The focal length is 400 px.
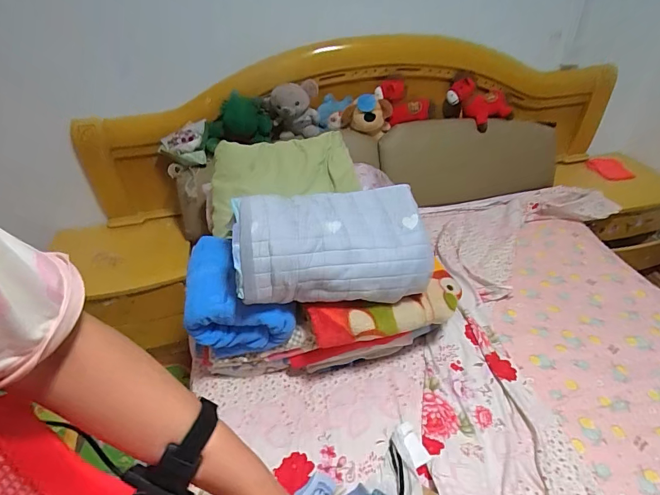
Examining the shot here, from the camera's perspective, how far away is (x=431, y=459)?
0.887 m

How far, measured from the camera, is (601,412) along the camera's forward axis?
0.966 meters

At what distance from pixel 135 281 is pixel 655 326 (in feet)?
5.430

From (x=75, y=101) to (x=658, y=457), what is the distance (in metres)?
1.912

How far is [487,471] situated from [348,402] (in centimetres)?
33.8

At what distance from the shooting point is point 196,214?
146.0cm

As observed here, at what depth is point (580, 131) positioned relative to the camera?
192.9cm

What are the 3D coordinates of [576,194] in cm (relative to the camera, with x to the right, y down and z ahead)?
(101.3, -21.6, 165.6)

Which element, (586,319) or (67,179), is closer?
(586,319)

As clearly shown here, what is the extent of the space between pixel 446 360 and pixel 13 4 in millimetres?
1640

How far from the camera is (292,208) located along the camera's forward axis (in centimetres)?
90.2

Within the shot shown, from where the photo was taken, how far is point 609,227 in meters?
1.716

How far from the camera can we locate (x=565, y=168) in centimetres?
186.1

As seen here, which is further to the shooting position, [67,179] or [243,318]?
[67,179]

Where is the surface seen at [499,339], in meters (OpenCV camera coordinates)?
(0.477, 0.258, 1.136)

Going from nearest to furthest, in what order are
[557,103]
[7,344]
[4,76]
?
1. [7,344]
2. [4,76]
3. [557,103]

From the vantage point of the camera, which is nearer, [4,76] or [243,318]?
[243,318]

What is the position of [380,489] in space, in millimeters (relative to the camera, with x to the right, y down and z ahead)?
(105, 505, 843)

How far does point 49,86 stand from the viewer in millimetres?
1369

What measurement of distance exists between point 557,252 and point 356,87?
0.955 m

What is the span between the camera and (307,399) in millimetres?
1020

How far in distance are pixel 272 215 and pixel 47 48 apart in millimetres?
1054

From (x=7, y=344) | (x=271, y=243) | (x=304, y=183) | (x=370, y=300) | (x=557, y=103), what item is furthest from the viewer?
(x=557, y=103)
